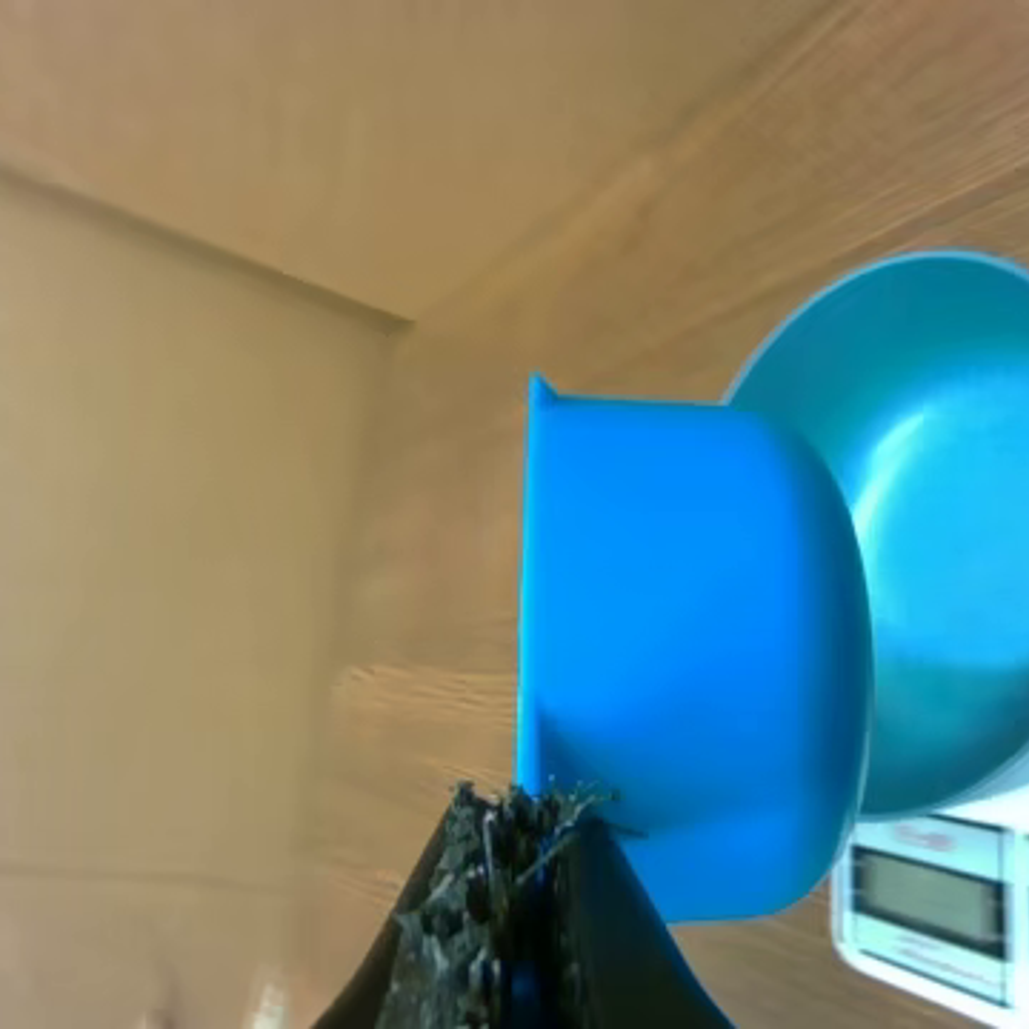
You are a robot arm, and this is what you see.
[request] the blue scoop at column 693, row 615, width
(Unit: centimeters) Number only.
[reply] 4
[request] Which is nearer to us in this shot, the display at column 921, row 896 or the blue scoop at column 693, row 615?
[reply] blue scoop
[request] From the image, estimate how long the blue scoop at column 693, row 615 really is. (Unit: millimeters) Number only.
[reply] 65
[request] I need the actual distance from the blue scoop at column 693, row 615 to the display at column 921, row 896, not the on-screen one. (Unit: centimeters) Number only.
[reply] 27
